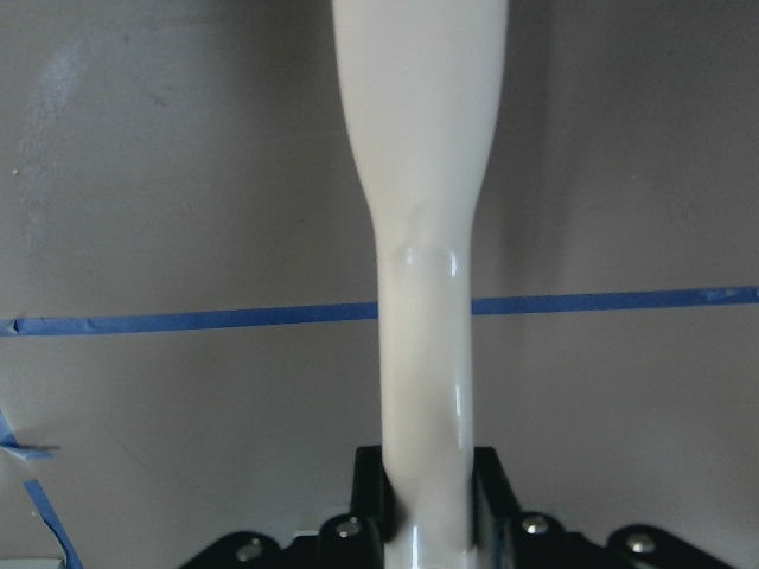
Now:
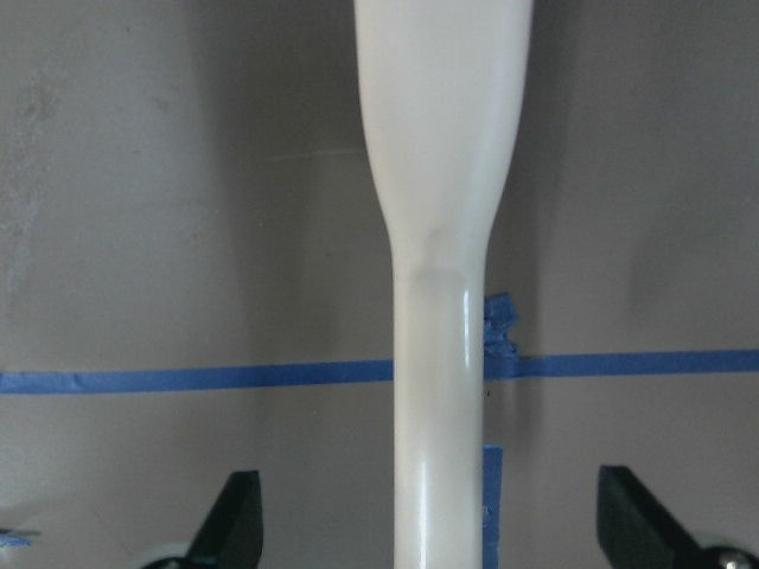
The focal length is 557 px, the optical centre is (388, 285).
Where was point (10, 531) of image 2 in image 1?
[33, 447]
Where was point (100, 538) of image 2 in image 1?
[115, 451]
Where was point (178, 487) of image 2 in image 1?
[180, 410]
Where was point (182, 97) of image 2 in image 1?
[174, 95]
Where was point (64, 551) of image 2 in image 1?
[85, 462]
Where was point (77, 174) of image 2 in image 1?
[85, 157]
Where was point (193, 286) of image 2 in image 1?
[188, 249]
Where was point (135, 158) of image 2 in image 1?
[135, 144]
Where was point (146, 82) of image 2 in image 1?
[143, 81]
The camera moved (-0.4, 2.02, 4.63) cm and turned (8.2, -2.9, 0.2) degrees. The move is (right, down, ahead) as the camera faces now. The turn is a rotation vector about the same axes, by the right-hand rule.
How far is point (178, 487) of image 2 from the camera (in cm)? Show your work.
Match in image 1: (180, 410)
Lens distortion: small
Corrected for the turn = (180, 410) rotated by (-8.2, 2.9, -0.2) degrees = (204, 495)
Disparity in x = 204 - 178 = 26 px
Pixels from centre = 204 - 388 = -184 px
Depth = (focal length * move right - pixels from centre * move ahead) / disparity = (557 * (-0.4) - (-184) * 4.63) / 26 = (-222.8 - (-851.92)) / 26 = 629.12 / 26 = 24.2 cm
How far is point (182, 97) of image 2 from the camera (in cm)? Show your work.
Match in image 1: (174, 95)
Lens distortion: small
Corrected for the turn = (174, 95) rotated by (-8.2, 2.9, -0.2) degrees = (212, 184)
Disparity in y = 184 - 97 = 87 px
Pixels from centre = 184 - 285 = -101 px
Depth = (focal length * move down - pixels from centre * move ahead) / disparity = (557 * 2.02 - (-101) * 4.63) / 87 = (1125.14 - (-467.63)) / 87 = 1592.77 / 87 = 18.3 cm
